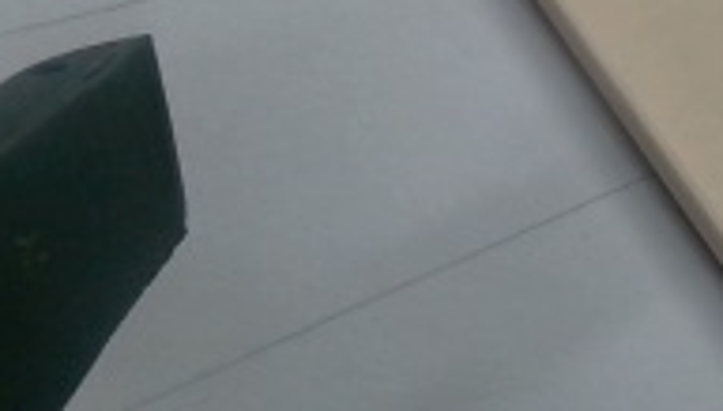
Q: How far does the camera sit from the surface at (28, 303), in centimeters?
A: Around 7.2 cm
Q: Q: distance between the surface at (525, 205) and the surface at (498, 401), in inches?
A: Around 1.8 in
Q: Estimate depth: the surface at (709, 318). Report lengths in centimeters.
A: Around 18.2 cm
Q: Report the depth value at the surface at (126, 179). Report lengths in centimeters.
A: Around 8.4 cm
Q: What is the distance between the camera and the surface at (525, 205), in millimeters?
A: Around 192 mm
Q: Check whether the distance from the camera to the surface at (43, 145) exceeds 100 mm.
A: No
